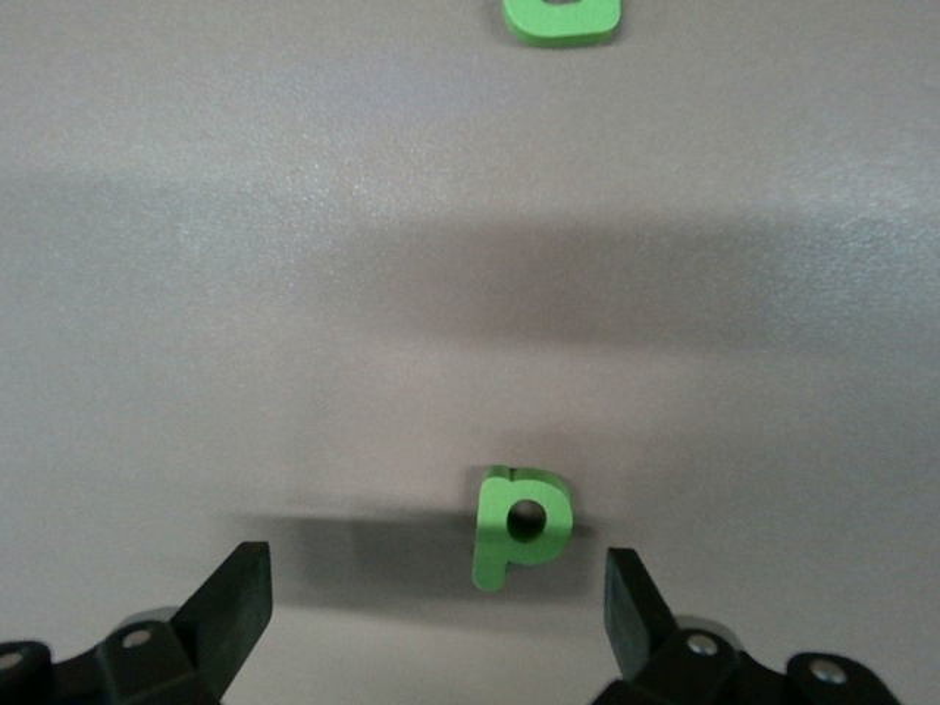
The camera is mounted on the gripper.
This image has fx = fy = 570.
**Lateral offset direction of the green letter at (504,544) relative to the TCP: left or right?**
right

